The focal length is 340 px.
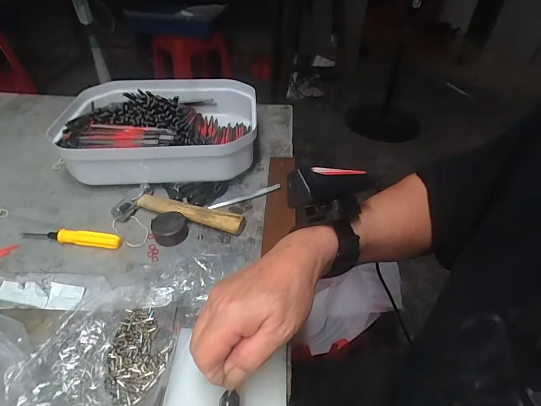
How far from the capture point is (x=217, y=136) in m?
0.54

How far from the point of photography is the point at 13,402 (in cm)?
22.9

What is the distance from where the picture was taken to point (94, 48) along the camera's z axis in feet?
6.88

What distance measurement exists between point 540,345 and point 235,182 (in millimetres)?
374

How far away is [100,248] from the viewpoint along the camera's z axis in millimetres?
378

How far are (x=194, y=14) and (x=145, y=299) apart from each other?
1923mm

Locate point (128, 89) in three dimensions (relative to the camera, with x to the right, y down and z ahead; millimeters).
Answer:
(-238, -189, 562)

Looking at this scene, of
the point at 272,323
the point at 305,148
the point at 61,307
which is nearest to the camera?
the point at 272,323

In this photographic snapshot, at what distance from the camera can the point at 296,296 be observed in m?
0.23

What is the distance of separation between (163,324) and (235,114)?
396mm

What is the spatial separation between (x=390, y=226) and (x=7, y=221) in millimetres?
442

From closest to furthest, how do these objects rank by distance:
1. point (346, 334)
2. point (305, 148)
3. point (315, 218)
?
point (315, 218)
point (346, 334)
point (305, 148)

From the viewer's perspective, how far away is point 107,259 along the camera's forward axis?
14.48 inches

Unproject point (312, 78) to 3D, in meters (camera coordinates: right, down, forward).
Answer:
(0.312, -0.920, 2.489)

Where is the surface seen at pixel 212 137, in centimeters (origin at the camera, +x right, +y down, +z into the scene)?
(-9.2, -10.3, 53.0)

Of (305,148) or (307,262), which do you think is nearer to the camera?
(307,262)

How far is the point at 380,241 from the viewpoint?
294 millimetres

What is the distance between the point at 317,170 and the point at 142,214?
252 millimetres

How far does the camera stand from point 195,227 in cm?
40.4

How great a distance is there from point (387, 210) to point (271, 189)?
0.596 ft

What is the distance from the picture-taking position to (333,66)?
247.4 centimetres

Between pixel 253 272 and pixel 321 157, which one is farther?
pixel 321 157

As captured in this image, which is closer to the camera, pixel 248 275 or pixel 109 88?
pixel 248 275
